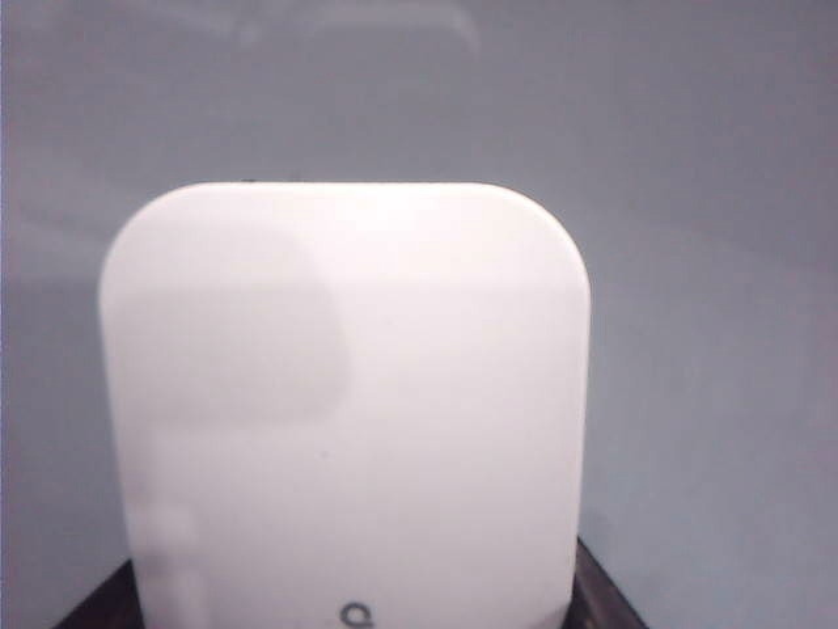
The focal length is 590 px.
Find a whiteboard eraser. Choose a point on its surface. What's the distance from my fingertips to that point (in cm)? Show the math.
Where the fingertips would meet: pixel (370, 544), depth ≈ 9.6 cm
Whiteboard eraser: pixel (347, 408), depth ≈ 7.6 cm
Ahead = object depth - fingertip depth = 7.6 - 9.6 = -2.0 cm
Right of the fingertips ≈ -0.1 cm
Down from the fingertips ≈ -2.5 cm
Total distance = sqrt(ahead^2 + right^2 + down^2) = sqrt((-2.0)^2 + (-0.1)^2 + (-2.5)^2) = 3.2 cm
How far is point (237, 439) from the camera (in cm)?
7.6
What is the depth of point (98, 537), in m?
0.20
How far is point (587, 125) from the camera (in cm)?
18.2
